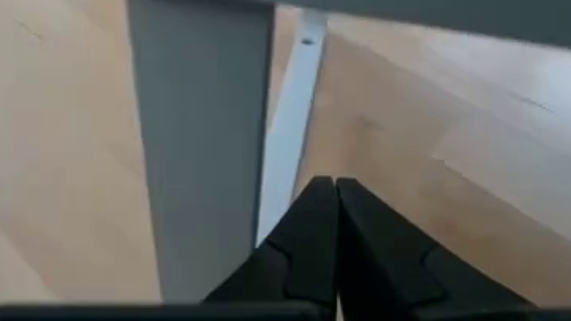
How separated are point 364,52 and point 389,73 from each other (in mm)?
20

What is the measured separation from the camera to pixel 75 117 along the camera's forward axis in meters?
0.217

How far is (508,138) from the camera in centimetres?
23.2

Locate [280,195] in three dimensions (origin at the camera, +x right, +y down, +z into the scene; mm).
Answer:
(-2, 13, 194)

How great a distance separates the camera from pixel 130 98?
0.751ft

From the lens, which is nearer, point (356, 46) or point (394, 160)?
point (394, 160)

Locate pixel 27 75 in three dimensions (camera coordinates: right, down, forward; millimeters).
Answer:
(-119, -39, 234)

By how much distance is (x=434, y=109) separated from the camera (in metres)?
0.242

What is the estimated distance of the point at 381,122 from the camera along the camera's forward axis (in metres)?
0.232

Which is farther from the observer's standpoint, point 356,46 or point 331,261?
point 356,46

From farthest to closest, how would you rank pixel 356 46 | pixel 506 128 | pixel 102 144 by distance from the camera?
1. pixel 356 46
2. pixel 506 128
3. pixel 102 144

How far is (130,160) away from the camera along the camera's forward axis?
0.665 feet

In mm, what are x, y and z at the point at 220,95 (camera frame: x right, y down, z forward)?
(-9, -9, 73)

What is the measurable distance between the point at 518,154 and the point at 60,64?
8.44 inches

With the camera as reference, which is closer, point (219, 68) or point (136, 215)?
point (219, 68)

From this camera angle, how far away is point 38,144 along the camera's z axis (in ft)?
0.671

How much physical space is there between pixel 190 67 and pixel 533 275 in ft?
0.520

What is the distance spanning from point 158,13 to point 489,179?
182 mm

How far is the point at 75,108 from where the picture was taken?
0.222 meters

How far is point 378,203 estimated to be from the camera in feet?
0.302

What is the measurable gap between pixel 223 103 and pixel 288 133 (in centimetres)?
14.5

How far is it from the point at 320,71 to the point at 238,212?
0.586ft

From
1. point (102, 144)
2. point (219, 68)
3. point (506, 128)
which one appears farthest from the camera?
point (506, 128)
